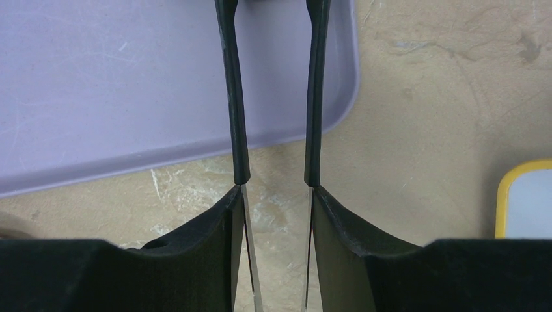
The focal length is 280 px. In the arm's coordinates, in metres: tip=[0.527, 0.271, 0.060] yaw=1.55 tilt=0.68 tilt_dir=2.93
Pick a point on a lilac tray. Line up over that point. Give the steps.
Lilac tray: pixel (114, 106)
Spot straight below the gripper: (269, 169)
Offset right in the image ≈ -0.090 m
Offset up in the image ≈ 0.042 m
Image right, in the arm's axes = (cos(yaw), sin(yaw)) = (cos(1.55), sin(1.55)) = (0.021, 1.000)
Image up, in the arm's axes = (-sin(yaw), cos(yaw)) = (-1.000, 0.021)
Move = offset right × image right + offset up × image up = -0.090 × (0.021, 1.000) + 0.042 × (-1.000, 0.021) = (-0.044, -0.089) m
Goal = tip + move = (0.527, 0.271) + (-0.044, -0.089) = (0.483, 0.182) m
Distance to move = √((-0.044)² + (-0.089)²) = 0.099 m
Lined up already (within 0.02 m)? 0.099 ≥ 0.02, so no
